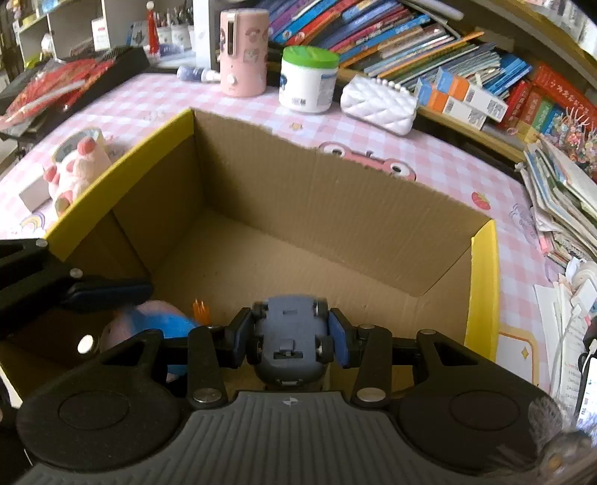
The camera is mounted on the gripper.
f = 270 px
depth from camera for the white quilted case at column 379, row 103
(in m)
0.385
The cardboard box at column 336, row 209 closer than 0.089m to the lens? Write 1 for yes and 0 for no.
0
Compute the depth of the green lid at column 311, row 57 in camera coordinates. (in m)
0.359
From where this photo was taken, how far away is the small grey-blue toy car at column 289, row 336 in m?
0.115
Of the two, pixel column 121, row 195 and the pink cylinder at column 243, row 49, which one is farther back?
pink cylinder at column 243, row 49
